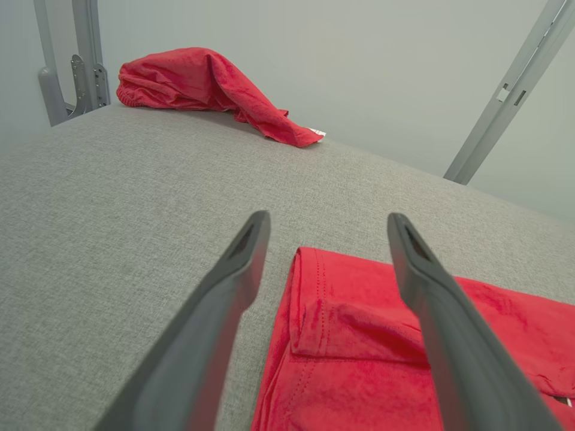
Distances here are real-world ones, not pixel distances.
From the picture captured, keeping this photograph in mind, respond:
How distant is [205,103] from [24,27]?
20.13 inches

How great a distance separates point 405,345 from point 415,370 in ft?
0.061

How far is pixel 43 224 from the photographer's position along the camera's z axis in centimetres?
22.6

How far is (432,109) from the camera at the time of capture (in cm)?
65.0

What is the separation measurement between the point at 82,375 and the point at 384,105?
2.319 feet

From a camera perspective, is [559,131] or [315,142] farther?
[559,131]

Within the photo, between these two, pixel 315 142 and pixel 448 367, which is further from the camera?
pixel 315 142

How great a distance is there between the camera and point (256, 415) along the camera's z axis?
15.7cm

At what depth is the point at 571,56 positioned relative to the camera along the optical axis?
1.708ft

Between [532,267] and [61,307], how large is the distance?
0.418 m

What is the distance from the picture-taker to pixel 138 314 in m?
0.191

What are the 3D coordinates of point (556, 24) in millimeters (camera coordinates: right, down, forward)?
(537, -384, 500)

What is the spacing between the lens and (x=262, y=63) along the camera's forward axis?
0.692m

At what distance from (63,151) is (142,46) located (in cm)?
58.6

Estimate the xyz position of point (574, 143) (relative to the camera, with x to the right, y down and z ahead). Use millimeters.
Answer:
(680, -171, 608)

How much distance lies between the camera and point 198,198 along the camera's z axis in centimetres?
27.4

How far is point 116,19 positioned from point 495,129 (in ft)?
3.136

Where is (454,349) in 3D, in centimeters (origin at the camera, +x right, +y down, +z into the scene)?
(3.5, 2.9, 5.9)

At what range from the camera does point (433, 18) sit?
551 mm

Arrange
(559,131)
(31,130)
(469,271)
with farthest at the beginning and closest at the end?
(31,130)
(559,131)
(469,271)

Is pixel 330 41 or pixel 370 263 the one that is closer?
pixel 370 263

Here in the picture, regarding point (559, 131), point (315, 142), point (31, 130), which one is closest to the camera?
point (315, 142)

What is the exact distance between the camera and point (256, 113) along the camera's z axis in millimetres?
375
